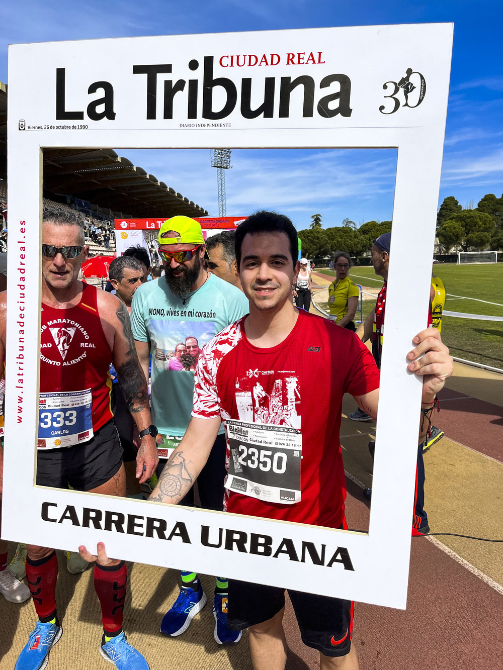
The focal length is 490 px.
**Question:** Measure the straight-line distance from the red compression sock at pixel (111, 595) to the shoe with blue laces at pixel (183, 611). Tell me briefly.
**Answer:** Around 0.36 meters.

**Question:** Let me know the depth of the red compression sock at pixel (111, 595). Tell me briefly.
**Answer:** 1.64 meters.

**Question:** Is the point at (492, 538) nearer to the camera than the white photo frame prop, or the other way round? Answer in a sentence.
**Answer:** The white photo frame prop is closer to the camera.

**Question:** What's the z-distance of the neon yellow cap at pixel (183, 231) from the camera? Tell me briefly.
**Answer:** Approximately 1.92 meters.

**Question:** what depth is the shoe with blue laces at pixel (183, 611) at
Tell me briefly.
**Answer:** Around 1.86 meters.

